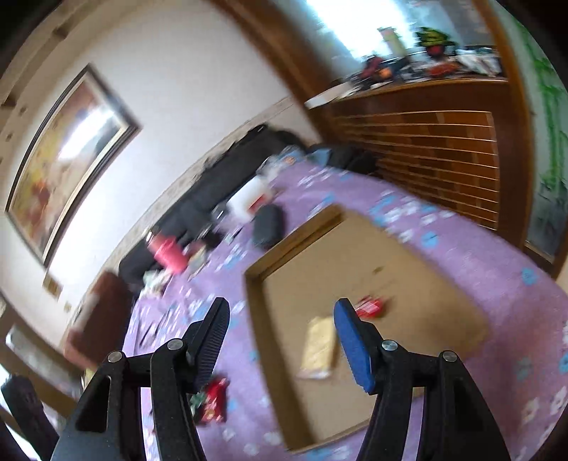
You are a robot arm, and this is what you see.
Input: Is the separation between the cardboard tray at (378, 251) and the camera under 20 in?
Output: Yes
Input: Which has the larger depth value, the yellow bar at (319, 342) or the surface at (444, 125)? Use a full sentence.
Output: In terms of distance to the camera, between the yellow bar at (319, 342) and the surface at (444, 125) the larger belongs to the surface at (444, 125).
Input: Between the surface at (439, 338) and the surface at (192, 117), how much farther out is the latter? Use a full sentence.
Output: Taking the surface at (439, 338) as the reference, the surface at (192, 117) is farther away by 50.3 in.
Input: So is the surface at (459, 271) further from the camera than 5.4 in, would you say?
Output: Yes
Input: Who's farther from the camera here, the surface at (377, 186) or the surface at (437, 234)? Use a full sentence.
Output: Between the surface at (437, 234) and the surface at (377, 186), the one that lies farther from the camera is the surface at (377, 186).
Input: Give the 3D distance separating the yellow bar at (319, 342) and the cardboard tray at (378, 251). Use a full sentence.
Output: Between the yellow bar at (319, 342) and the cardboard tray at (378, 251), the distance is 5.9 in.
